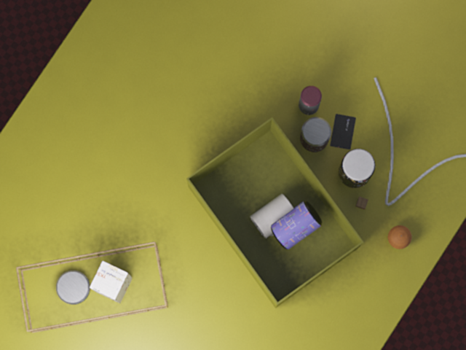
- How far off is the jar near [356, 168] from whoever took this picture? Round it.
- 3.9 meters
- Find the distance between the card near [343, 131] and the camera. Round it.
- 4.1 meters
- Compute the norm of the vector from the can near [309, 100] to the jar near [356, 168]. Round it.
- 0.2 meters
- From where this photo was taken, how far away is the can near [309, 100]? Round it.
- 4.0 meters
- For this image, determine the depth of the spot at [443, 40]. Round it.
- 4.1 meters
